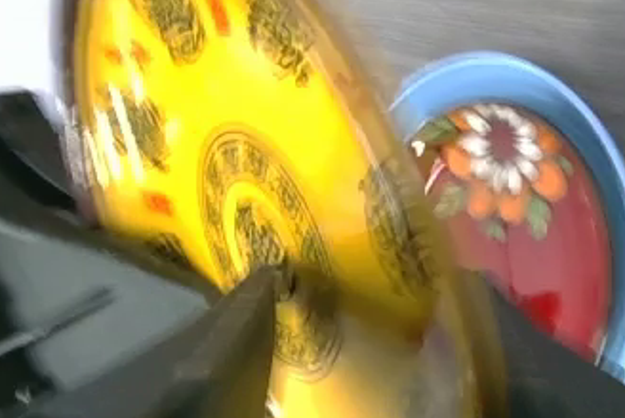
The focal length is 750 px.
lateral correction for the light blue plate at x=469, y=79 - 4 cm right.
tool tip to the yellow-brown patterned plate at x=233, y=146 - 4 cm.
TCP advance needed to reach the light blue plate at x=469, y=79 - 19 cm.
